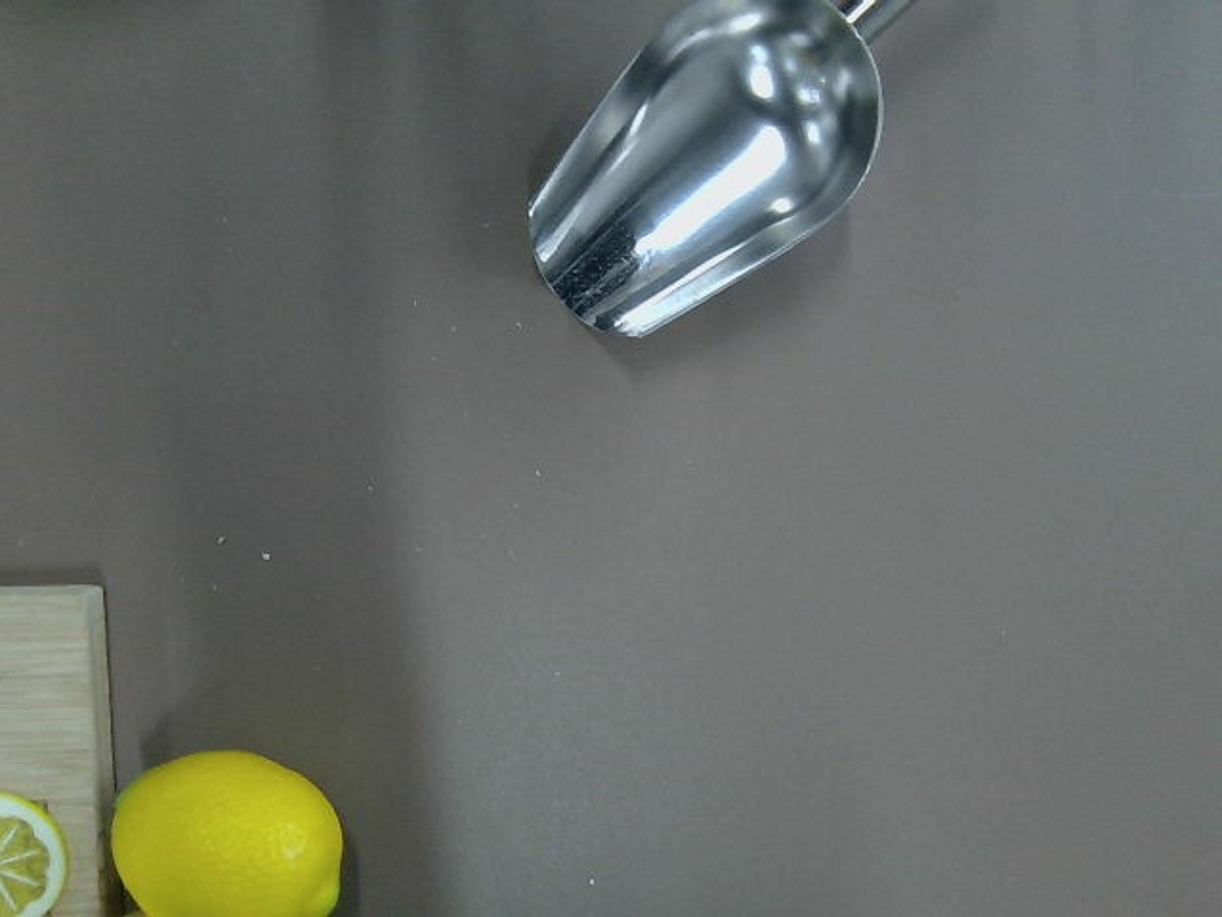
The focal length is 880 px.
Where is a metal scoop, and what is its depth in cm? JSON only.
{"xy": [732, 142], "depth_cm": 34.6}
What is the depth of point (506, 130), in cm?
36.5
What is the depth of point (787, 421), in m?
0.38
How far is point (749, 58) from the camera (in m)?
0.34
